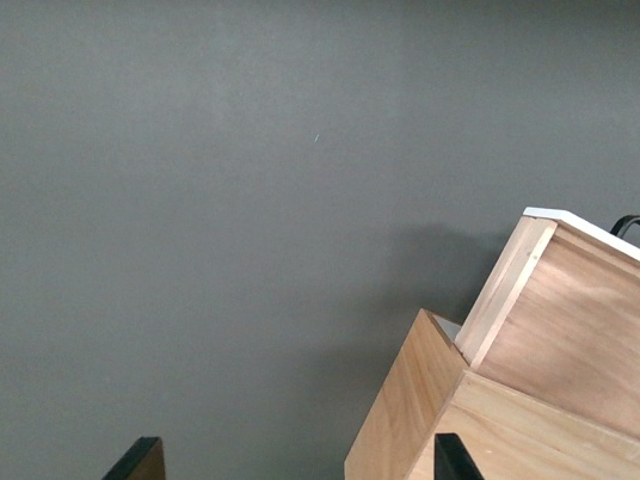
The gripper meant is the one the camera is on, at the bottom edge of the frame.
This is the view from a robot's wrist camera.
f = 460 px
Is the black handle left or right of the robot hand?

Right, I think.

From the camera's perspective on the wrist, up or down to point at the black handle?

It has to go up to point at the black handle.

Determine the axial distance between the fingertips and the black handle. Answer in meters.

Still 0.285 m.

